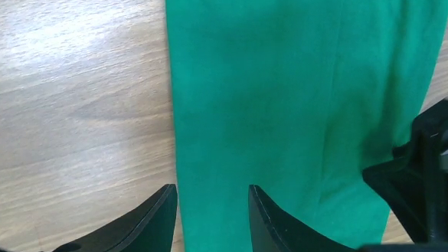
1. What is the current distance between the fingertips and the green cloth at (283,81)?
Roughly 10.3cm
